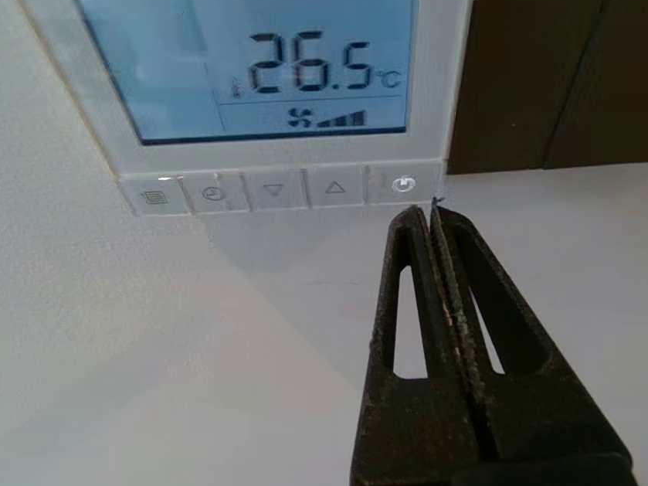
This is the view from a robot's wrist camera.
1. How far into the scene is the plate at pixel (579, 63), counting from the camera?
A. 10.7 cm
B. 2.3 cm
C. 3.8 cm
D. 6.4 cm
A
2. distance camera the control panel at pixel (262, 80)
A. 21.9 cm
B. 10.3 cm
B
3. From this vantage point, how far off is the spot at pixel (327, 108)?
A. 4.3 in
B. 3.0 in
A
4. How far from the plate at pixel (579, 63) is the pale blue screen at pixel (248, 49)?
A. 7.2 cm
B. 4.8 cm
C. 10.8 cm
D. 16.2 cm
A
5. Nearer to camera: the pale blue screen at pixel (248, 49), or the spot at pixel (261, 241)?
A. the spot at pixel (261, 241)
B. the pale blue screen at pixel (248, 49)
B
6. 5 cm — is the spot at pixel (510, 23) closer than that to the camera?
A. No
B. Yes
A
